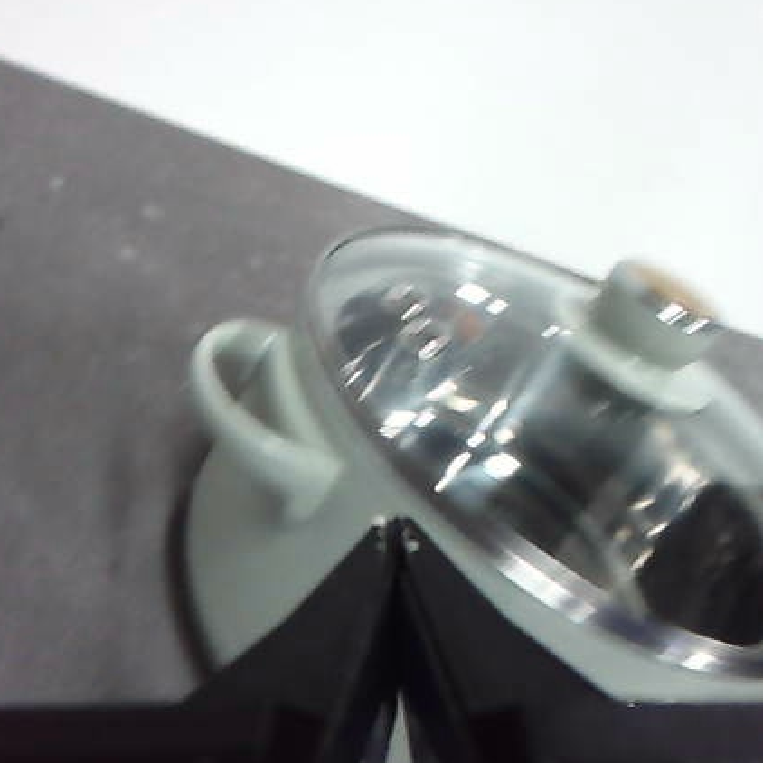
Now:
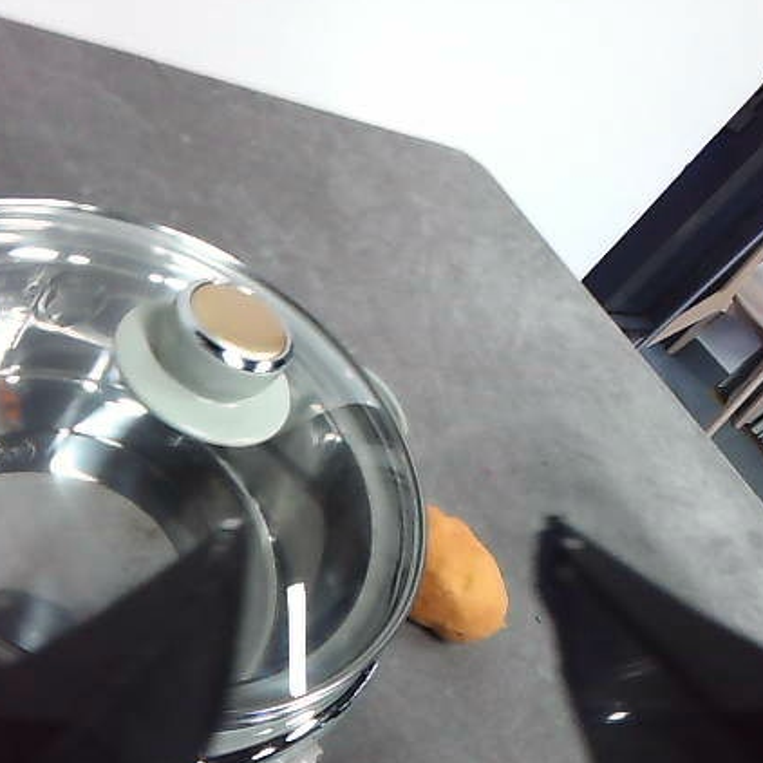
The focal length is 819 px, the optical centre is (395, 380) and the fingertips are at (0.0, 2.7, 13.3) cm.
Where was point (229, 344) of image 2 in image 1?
[668, 303]
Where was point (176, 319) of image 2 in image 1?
[615, 284]
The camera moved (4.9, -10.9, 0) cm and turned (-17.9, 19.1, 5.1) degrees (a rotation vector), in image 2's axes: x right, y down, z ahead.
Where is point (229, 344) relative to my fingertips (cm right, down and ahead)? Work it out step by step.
Same point in image 1: (668, 303)
Lens distortion: small
Without the rotation = (668, 303) rotated by (17.9, -19.1, -5.1) degrees = (374, 24)
Shift in y = 24 - 344 = -320 px
Pixels from centre = 24 - 380 = -356 px
Depth = (focal length * move down - pixels from centre * move ahead) / shift = (819 * (-10.9) - (-356) * 0) / (-320) = (-8927.1 - 0) / (-320) = -8927.1 / (-320) = 27.9 cm
Right of the camera = (x - centre x) * depth / focal length = (229 - 395) * 27.9 / 819 = -5.7 cm
Down from the camera = (y - centre y) * depth / focal length = (344 - 380) * 27.9 / 819 = -1.2 cm
Offset = (right, down, depth) - fingertips = (-5.7, -1.2, 27.9) - (0.0, 2.7, 13.3) = (-5.7, -3.9, 14.6) cm
Between the fingers? no
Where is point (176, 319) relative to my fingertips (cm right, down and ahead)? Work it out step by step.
Same point in image 1: (615, 284)
Lens distortion: small
Without the rotation = (615, 284) rotated by (17.9, -19.1, -5.1) degrees = (320, 3)
Shift in y = 3 - 319 = -316 px
Pixels from centre = 3 - 380 = -377 px
Depth = (focal length * move down - pixels from centre * move ahead) / shift = (819 * (-10.9) - (-377) * 0) / (-316) = (-8927.1 - 0) / (-316) = -8927.1 / (-316) = 28.3 cm
Right of the camera = (x - centre x) * depth / focal length = (176 - 395) * 28.3 / 819 = -7.6 cm
Down from the camera = (y - centre y) * depth / focal length = (319 - 380) * 28.3 / 819 = -2.1 cm
Offset = (right, down, depth) - fingertips = (-7.6, -2.1, 28.3) - (0.0, 2.7, 13.3) = (-7.6, -4.8, 15.0) cm
Between the fingers? no
